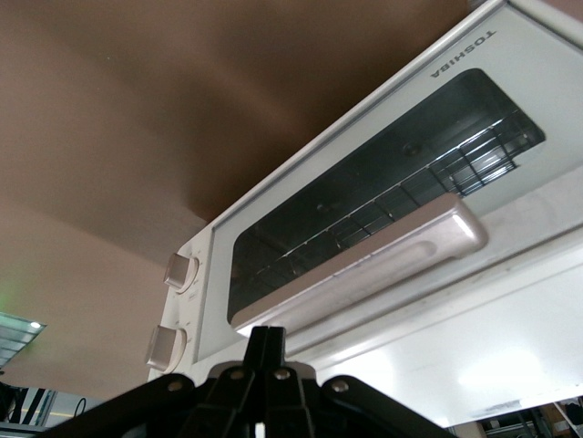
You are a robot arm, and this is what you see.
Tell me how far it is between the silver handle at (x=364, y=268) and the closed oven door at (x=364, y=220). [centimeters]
7 centimeters
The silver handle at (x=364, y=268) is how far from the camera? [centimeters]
15 centimeters
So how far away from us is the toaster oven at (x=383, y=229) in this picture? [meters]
0.15 meters
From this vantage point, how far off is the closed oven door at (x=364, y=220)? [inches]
9 inches
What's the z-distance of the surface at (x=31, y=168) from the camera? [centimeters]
33 centimeters
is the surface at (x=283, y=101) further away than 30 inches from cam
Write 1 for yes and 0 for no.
0
